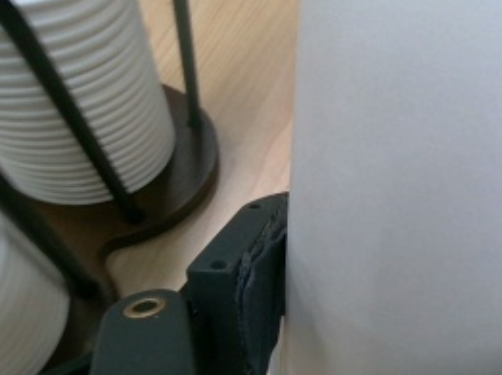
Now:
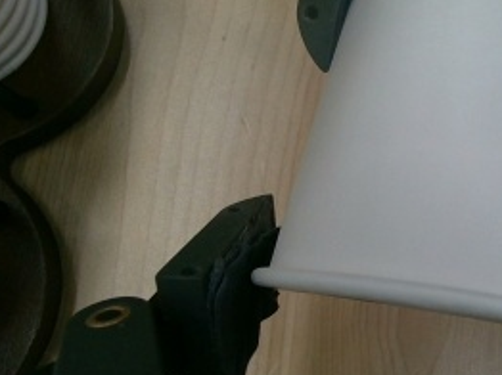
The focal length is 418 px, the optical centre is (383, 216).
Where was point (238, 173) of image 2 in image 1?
hidden
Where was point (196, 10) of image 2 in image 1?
[271, 165]
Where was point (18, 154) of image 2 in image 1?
[115, 249]
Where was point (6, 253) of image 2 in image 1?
[85, 323]
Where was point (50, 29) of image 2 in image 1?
[169, 167]
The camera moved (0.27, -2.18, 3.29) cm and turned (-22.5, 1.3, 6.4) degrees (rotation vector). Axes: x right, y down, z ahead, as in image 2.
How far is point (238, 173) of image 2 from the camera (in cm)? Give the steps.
Match in image 1: hidden, so can't triangulate
Estimated depth ≈ 16.7 cm
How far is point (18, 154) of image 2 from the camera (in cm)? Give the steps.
Match in image 1: (115, 249)
Lens distortion: small
With the camera's turn undone = (115, 249) rotated by (22.5, -1.3, -6.4) degrees = (88, 113)
Disparity in x = 88 − 18 = 70 px
Pixels from centre = 88 − 383 = -295 px
Depth = (focal length × move right − pixels from centre × move ahead) / disparity = (418 × 0.27 − (-295) × 3.29) / 70 = (112.86 − (-970.55)) / 70 = 1083.41 / 70 = 15.5 cm
